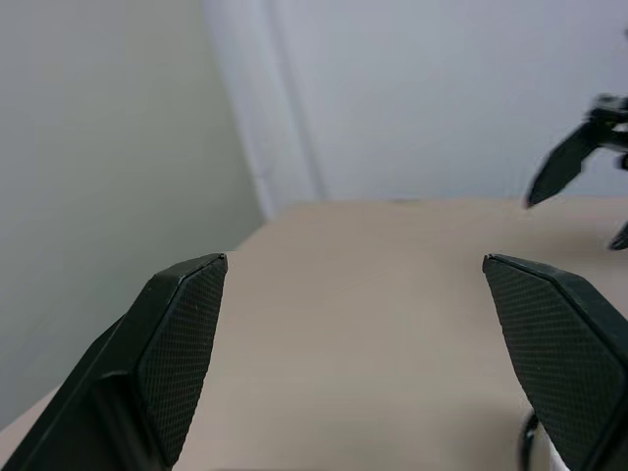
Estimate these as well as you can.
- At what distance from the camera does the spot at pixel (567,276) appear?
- Approx. 7.5 centimeters
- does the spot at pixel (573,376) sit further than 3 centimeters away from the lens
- Yes
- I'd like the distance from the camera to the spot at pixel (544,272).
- Approx. 7.8 centimeters
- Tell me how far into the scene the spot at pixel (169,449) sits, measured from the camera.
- Approx. 6.6 centimeters
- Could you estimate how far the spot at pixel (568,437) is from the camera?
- Approx. 7.0 centimeters
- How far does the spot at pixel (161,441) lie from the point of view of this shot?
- Approx. 6.4 centimeters
